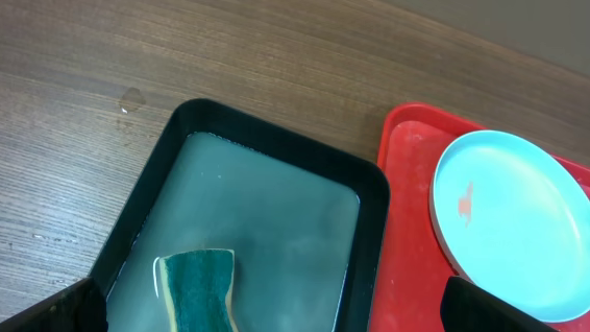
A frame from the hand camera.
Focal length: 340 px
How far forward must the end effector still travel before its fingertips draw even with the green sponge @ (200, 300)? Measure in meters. about 0.097 m
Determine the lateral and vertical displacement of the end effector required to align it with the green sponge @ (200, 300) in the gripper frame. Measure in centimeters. left by 4.9 cm; down by 10.4 cm
